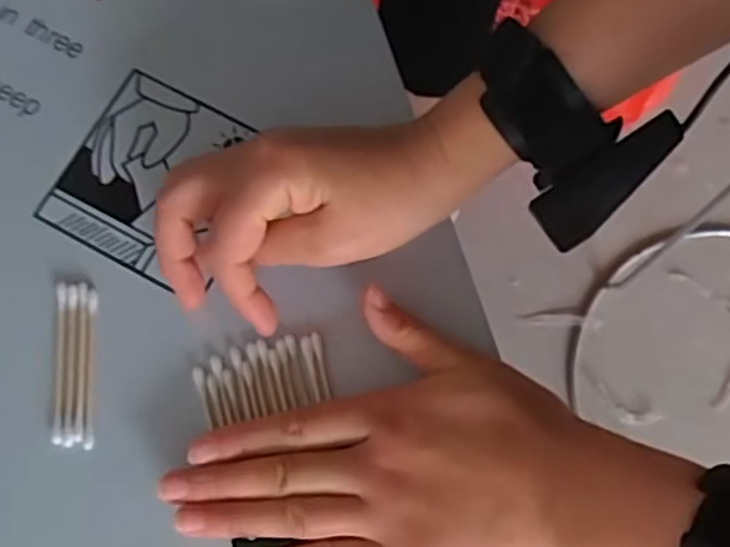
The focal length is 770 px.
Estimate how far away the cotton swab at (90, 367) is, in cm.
33.9
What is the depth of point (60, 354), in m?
0.339
